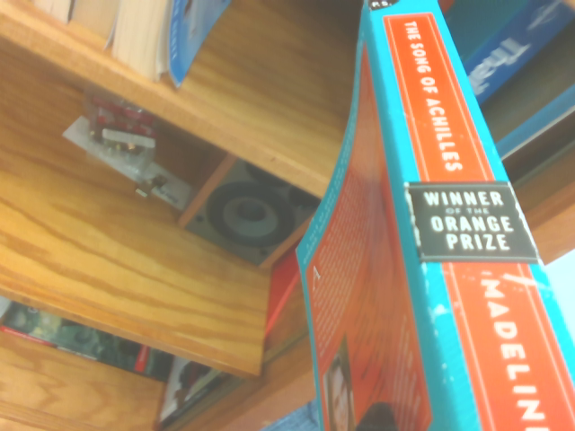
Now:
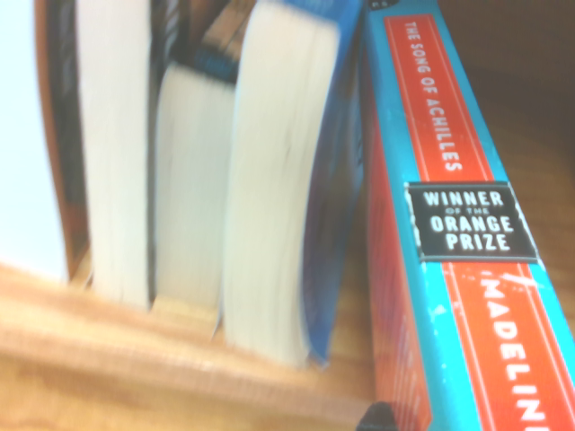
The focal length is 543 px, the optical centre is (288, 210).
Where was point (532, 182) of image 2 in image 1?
[340, 58]
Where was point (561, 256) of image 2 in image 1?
[338, 100]
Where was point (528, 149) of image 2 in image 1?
[347, 40]
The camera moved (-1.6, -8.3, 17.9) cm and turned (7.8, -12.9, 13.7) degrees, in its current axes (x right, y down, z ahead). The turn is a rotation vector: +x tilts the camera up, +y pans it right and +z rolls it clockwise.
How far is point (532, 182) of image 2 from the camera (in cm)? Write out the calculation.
In image 1: (340, 58)
Lens distortion: small
Corrected for the turn = (340, 58) rotated by (-7.8, 12.9, -13.7) degrees = (434, 108)
Disparity in x = 434 - 532 = -98 px
Pixels from centre = 434 - 288 = 146 px
Depth = (focal length · move right - pixels from centre · move ahead) / disparity = (543 · (-1.6) - 146 · 17.9) / (-98) = (-868.8 - 2613.4) / (-98) = -3482.2 / (-98) = 35.5 cm
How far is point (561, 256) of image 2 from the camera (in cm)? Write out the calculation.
In image 1: (338, 100)
Lens distortion: small
Corrected for the turn = (338, 100) rotated by (-7.8, 12.9, -13.7) degrees = (443, 148)
Disparity in x = 443 - 561 = -118 px
Pixels from centre = 443 - 288 = 155 px
Depth = (focal length · move right - pixels from centre · move ahead) / disparity = (543 · (-1.6) - 155 · 17.9) / (-118) = (-868.8 - 2774.5) / (-118) = -3643.3 / (-118) = 30.9 cm
